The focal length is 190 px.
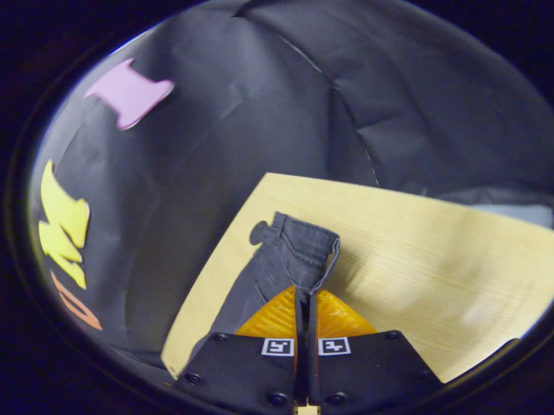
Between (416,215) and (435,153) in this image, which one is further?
(435,153)

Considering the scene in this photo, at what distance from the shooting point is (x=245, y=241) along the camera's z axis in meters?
0.320

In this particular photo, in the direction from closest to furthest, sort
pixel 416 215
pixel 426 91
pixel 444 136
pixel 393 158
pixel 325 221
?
pixel 416 215, pixel 325 221, pixel 426 91, pixel 444 136, pixel 393 158

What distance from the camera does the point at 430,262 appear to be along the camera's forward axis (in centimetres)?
9.8

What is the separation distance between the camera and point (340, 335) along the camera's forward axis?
0.227 ft

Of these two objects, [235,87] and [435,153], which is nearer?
[235,87]

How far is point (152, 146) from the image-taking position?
1.161 ft

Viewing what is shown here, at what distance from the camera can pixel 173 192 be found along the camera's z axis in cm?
41.0

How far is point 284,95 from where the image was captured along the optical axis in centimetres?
45.6

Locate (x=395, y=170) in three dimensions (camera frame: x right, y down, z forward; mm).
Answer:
(483, -181, 642)

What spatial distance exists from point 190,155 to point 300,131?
1.053ft

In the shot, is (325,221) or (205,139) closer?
(325,221)

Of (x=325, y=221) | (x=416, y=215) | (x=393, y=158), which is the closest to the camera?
(x=416, y=215)

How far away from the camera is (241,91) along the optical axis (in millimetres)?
408

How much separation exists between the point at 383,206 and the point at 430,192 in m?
0.745

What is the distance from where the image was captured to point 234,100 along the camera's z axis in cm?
41.1

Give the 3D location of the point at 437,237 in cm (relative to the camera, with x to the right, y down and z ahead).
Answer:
(12.3, 2.6, 10.2)

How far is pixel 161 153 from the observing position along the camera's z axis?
0.372 m

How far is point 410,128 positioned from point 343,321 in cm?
73.6

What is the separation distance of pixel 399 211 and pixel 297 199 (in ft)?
0.517

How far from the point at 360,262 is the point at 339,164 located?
556 mm

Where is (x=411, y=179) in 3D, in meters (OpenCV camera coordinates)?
(0.564, -0.142, 0.633)

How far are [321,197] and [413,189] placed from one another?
2.251 ft
